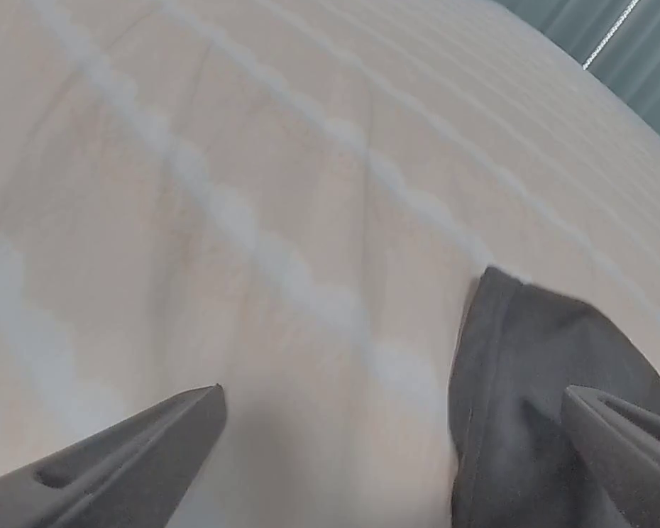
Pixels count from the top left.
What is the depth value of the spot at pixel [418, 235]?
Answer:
From the lens, the spot at pixel [418, 235] is about 15.3 cm away.
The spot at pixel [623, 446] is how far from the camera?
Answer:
The distance between the lens and the spot at pixel [623, 446] is 5.8 cm.
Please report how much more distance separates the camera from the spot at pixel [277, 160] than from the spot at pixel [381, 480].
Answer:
The depth of the spot at pixel [277, 160] exceeds that of the spot at pixel [381, 480] by 5.6 cm.
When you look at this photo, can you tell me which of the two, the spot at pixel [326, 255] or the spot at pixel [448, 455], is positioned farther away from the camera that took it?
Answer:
Checking the spot at pixel [326, 255] against the spot at pixel [448, 455], the farther from the camera turns out to be the spot at pixel [326, 255].
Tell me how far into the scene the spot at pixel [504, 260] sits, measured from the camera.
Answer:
Seen from the camera, the spot at pixel [504, 260] lies at a depth of 16.3 cm.
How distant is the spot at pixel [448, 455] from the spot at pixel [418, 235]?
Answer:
The spot at pixel [418, 235] and the spot at pixel [448, 455] are 8.7 cm apart.
